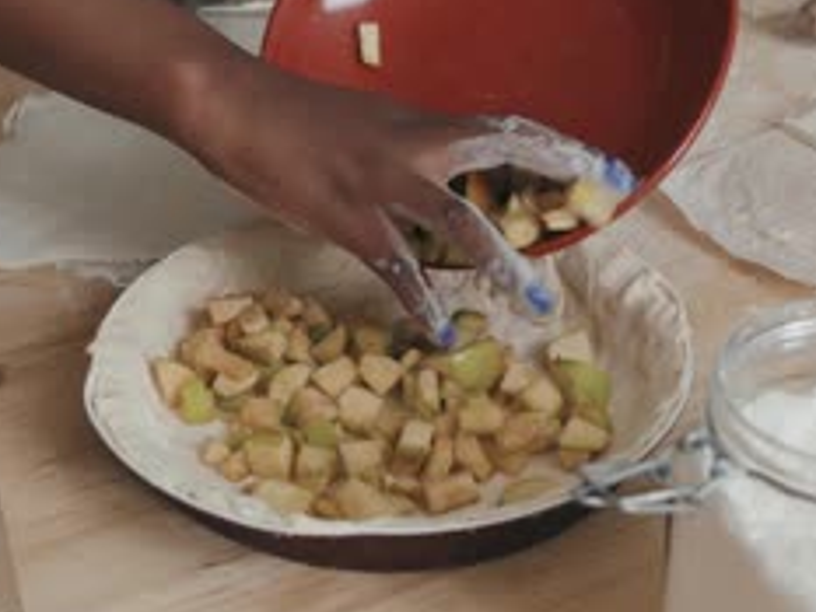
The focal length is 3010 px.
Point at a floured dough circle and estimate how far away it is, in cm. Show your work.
Location: (344, 288)
Edges: (85, 379), (688, 351)
Apparent size = √((688 - 85)² + (379 - 351)²) = 604 px
Physical size ≈ 29.7 cm
Distance = focal length · physical size / apparent size = 3010 · 29.7 / 604 = 148.0 cm
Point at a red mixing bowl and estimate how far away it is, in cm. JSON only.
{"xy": [537, 22], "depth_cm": 164.5}
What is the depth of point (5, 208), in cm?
164.0
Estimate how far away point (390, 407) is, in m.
1.451
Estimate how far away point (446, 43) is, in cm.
163.5
